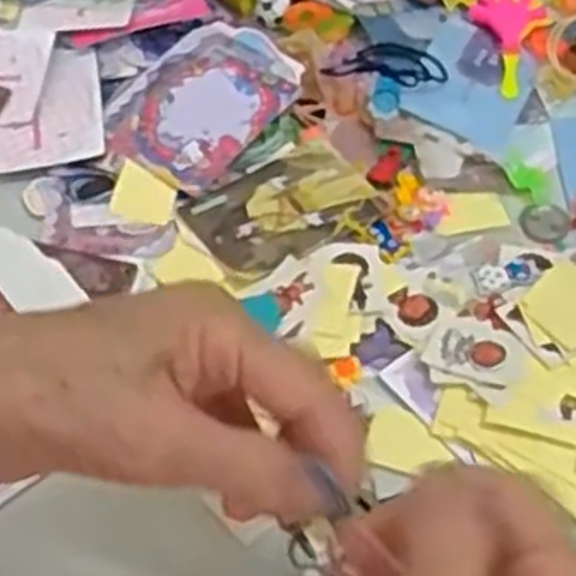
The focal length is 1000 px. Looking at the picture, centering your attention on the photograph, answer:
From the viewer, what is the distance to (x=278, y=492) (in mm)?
278

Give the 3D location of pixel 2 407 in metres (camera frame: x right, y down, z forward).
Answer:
(-0.074, 0.031, 0.258)

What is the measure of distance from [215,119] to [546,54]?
0.20m

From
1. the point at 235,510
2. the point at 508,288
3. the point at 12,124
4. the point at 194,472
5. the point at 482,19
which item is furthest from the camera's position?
the point at 482,19

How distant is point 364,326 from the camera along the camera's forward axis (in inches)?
17.86

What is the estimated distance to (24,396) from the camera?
259 mm

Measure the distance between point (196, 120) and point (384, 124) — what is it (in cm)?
9.9

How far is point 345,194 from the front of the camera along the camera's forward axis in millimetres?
495

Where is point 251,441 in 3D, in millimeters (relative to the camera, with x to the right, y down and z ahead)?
(-10, 43, 279)

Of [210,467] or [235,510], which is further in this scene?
[235,510]

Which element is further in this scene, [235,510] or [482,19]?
[482,19]

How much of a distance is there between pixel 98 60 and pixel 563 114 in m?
0.26

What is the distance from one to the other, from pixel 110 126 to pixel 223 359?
273mm

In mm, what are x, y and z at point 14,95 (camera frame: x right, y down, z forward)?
(-143, -100, 532)

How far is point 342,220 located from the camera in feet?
1.60

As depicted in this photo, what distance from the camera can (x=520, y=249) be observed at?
1.569 feet

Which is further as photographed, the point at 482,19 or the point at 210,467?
the point at 482,19

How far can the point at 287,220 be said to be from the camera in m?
0.49

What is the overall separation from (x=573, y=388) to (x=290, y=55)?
24.7 cm

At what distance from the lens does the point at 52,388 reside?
0.855ft

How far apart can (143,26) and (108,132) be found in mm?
77

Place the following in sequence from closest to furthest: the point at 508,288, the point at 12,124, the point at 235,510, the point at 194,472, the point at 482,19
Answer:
the point at 194,472
the point at 235,510
the point at 508,288
the point at 12,124
the point at 482,19

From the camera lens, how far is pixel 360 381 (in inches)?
17.37
